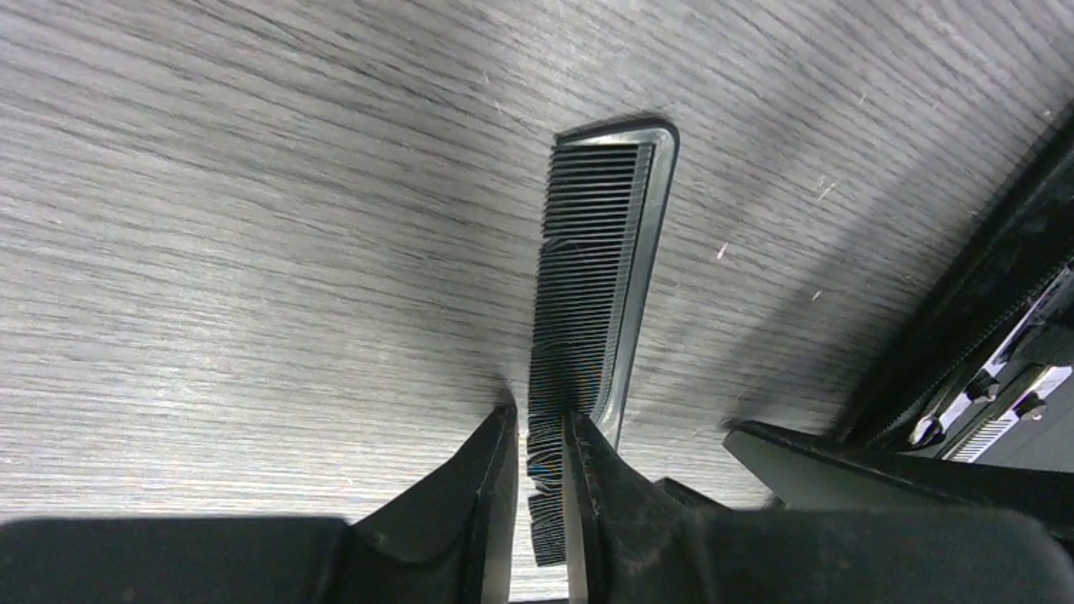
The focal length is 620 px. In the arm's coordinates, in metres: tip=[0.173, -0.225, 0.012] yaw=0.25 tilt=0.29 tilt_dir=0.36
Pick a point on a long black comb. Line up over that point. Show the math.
Long black comb: at (611, 160)
Spot straight below the gripper: (531, 413)
Gap right in the image ≈ 0.014 m
Gap up in the image ≈ 0.069 m
Image right, in the arm's axes = (cos(yaw), sin(yaw)) = (cos(0.25), sin(0.25)) = (0.969, 0.247)
Image up, in the arm's axes = (-sin(yaw), cos(yaw)) = (-0.247, 0.969)
Move = gap right × image right + gap up × image up = 0.014 × (0.969, 0.247) + 0.069 × (-0.247, 0.969) = (-0.003, 0.070) m
Goal = tip + move = (0.173, -0.225) + (-0.003, 0.070) = (0.170, -0.155) m
Distance to move = √((-0.003)² + 0.070²) = 0.070 m
Lined up before the move (within 0.02 m)? 0.070 ≥ 0.02, so no
